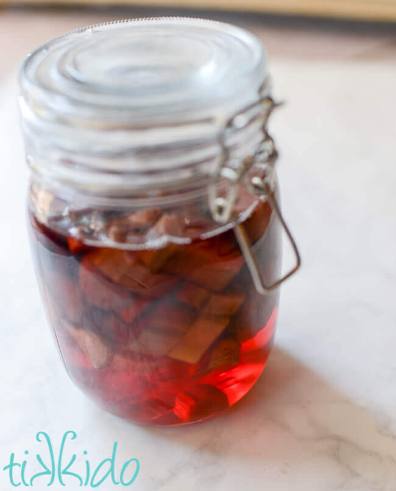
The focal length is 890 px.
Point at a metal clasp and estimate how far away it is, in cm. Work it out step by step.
Location: (258, 186)
Edge pixels: (243, 109), (261, 294)
Span in the image = sqrt((261 - 243)**2 + (294 - 109)**2) = 186 px
True span ~ 7.4 cm
Depth = focal length * true span / span in the image = 890 * 7.4 / 186 = 35.4 cm
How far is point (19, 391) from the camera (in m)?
0.446
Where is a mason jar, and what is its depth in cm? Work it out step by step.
Location: (153, 213)
Edge pixels: (138, 21), (175, 423)
Span in the image = sqrt((175 - 138)**2 + (423 - 21)**2) = 404 px
True span ~ 16.5 cm
Depth = focal length * true span / span in the image = 890 * 16.5 / 404 = 36.3 cm
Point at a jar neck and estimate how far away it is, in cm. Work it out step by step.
Location: (138, 161)
Edge pixels: (30, 168), (255, 150)
Span in the image = sqrt((255 - 30)**2 + (168 - 150)**2) = 226 px
True span ~ 8.7 cm
Depth = focal length * true span / span in the image = 890 * 8.7 / 226 = 34.3 cm
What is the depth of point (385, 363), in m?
0.450
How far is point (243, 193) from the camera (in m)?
0.375
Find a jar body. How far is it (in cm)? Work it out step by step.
Location: (156, 305)
Edge pixels: (30, 237), (265, 361)
Span in the image = sqrt((265 - 30)**2 + (361 - 237)**2) = 266 px
True span ~ 11.3 cm
Depth = focal length * true span / span in the image = 890 * 11.3 / 266 = 37.8 cm
